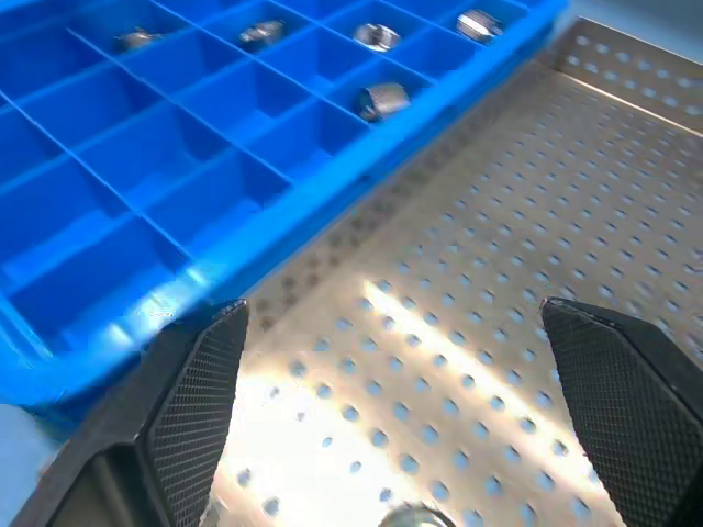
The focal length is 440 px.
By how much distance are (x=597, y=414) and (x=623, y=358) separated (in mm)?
14

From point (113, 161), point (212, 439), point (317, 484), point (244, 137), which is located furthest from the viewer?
point (244, 137)

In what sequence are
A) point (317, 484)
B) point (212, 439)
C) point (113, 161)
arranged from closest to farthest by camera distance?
point (212, 439) < point (317, 484) < point (113, 161)

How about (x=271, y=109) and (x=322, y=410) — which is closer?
(x=322, y=410)

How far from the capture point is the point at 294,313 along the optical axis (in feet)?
0.720

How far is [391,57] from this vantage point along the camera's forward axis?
29.5 cm

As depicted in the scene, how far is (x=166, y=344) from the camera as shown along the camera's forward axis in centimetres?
7.3

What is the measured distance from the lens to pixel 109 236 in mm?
193

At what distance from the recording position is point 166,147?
257mm

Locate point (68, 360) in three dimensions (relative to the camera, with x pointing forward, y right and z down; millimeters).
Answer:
(134, -86, 30)

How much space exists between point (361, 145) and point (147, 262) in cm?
12.2

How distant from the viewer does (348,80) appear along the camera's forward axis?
0.272m

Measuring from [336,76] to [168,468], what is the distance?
1.006 feet

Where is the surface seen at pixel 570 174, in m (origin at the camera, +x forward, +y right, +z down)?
(0.303, 0.157, -0.062)

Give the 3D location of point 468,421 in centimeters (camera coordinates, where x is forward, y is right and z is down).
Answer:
(20.0, 5.6, 7.3)

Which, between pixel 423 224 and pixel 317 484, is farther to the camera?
pixel 423 224

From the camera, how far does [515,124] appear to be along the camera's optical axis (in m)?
0.328

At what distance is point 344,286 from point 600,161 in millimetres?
219

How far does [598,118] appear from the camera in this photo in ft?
1.125

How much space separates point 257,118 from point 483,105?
16.7 centimetres

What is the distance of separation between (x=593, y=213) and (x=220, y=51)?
269mm

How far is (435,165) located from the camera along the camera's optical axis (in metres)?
0.285

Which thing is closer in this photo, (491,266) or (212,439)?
(212,439)
